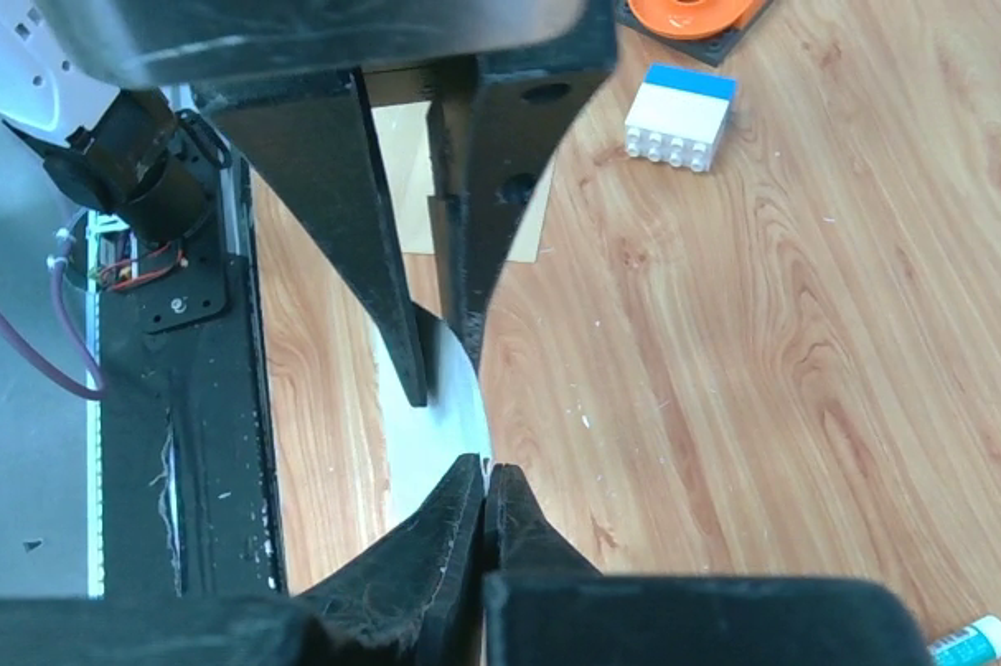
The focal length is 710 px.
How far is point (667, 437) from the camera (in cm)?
44.8
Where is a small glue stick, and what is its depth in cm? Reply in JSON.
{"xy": [973, 647], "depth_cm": 36.5}
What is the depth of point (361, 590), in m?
0.080
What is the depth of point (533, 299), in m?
0.497
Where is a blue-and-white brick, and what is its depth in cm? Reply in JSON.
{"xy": [676, 116], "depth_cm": 49.4}
